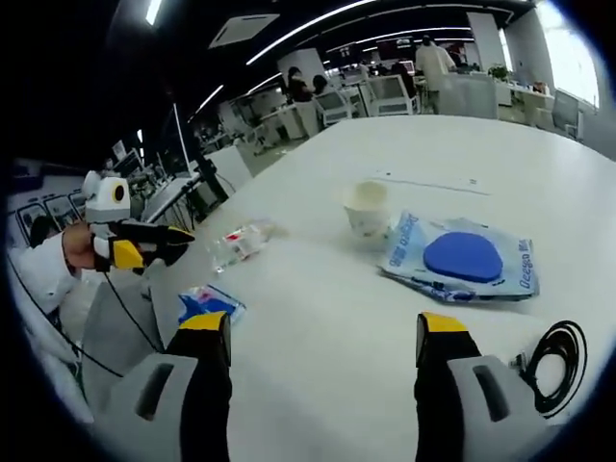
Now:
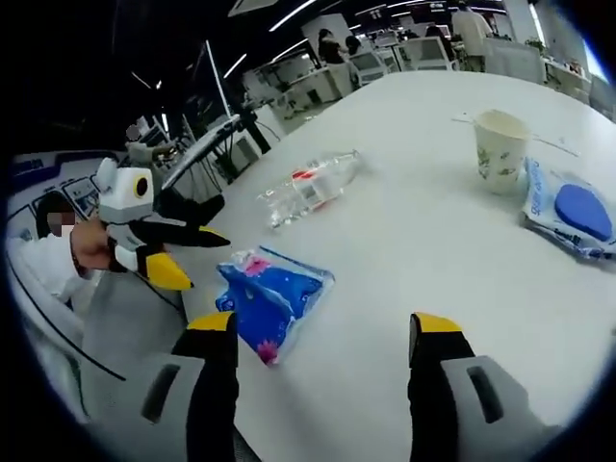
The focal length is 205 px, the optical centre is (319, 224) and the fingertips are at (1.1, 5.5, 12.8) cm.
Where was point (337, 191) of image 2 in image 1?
[257, 247]
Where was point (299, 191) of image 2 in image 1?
[231, 247]
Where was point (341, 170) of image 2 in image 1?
[257, 233]
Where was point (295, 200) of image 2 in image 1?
[228, 254]
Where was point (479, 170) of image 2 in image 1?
[353, 232]
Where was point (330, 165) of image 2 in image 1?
[249, 230]
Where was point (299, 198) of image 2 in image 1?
[232, 251]
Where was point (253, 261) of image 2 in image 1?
[203, 293]
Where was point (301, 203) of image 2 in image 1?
[234, 255]
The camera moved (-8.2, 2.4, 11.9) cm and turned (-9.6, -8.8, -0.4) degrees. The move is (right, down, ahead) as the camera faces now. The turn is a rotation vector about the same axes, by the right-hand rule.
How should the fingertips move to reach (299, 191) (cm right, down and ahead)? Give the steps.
Match in image 1: (231, 247)
Lens distortion: too large to triangulate
Depth ≈ 24.9 cm
Right of the camera = (x - centre x) · depth / focal length = (299 - 319) · 24.9 / 205 = -2.4 cm
Down from the camera = (y - centre y) · depth / focal length = (191 - 224) · 24.9 / 205 = -4.0 cm
From the fingertips = (right, down, depth) - fingertips = (-2.4, -4.0, 24.9) - (1.1, 5.5, 12.8) = (-3.5, -9.5, 12.1) cm
If I closed now, would that point be between the fingertips? no
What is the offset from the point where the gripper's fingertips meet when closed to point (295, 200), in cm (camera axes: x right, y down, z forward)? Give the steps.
Match in image 1: (228, 254)
Lens distortion: too large to triangulate
Depth ≈ 25.3 cm
Right of the camera = (x - centre x) · depth / focal length = (295 - 319) · 25.3 / 205 = -3.0 cm
Down from the camera = (y - centre y) · depth / focal length = (200 - 224) · 25.3 / 205 = -3.0 cm
From the fingertips = (right, down, depth) - fingertips = (-3.0, -3.0, 25.3) - (1.1, 5.5, 12.8) = (-4.1, -8.5, 12.5) cm
If I closed now, would that point be between the fingertips? no
